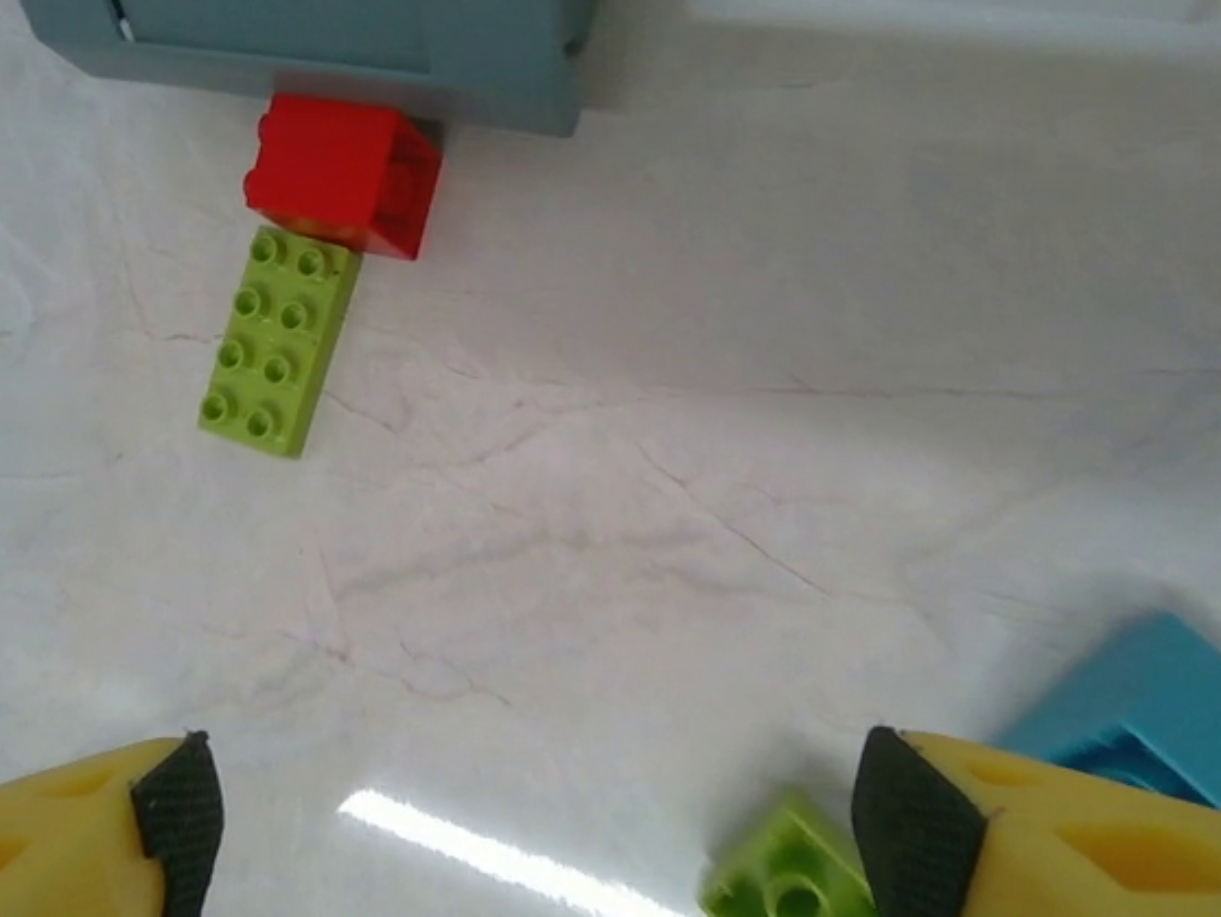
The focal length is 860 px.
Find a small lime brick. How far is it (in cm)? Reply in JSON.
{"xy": [791, 891], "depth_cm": 19.3}
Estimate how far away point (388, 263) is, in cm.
25.3
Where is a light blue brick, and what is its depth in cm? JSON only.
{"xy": [1134, 712], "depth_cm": 16.3}
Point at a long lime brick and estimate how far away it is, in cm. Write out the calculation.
Position in the image: (283, 340)
Edge pixels: (246, 445), (310, 240)
Span in pixels = √((310 - 246)² + (445 - 240)²) = 215 px
Actual span ≈ 6.1 cm
Distance from the camera = focal length × actual span / span in pixels = 860 × 6.1 / 215 = 24.4 cm
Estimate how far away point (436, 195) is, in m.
0.249
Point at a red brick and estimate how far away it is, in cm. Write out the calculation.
Position in the image: (342, 173)
Edge pixels: (259, 149), (435, 194)
Span in pixels = √((435 - 259)² + (194 - 149)²) = 182 px
Actual span ≈ 4.9 cm
Distance from the camera = focal length × actual span / span in pixels = 860 × 4.9 / 182 = 23.2 cm
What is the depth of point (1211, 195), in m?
0.195
